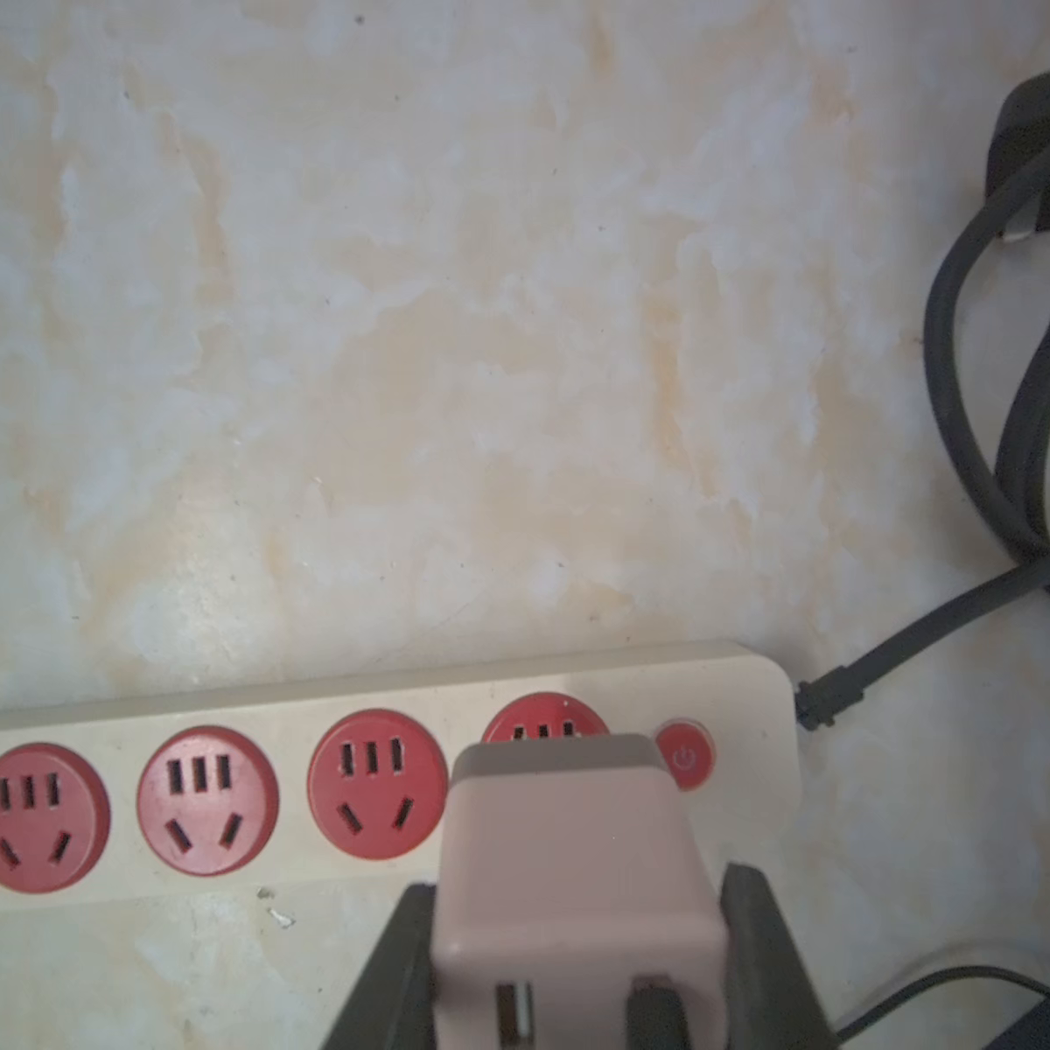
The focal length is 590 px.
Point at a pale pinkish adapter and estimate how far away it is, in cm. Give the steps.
Position in the image: (576, 906)
Opposite edges: (437, 892), (714, 892)
Size in the image = 714 − 437 = 277 px
True size ≈ 3.6 cm
Distance = focal length × true size / size in the image = 590 × 3.6 / 277 = 7.7 cm
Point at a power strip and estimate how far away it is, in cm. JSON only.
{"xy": [681, 694], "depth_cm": 16.2}
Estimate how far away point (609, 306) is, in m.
0.19
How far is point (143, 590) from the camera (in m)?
0.19
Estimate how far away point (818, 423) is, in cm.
18.4
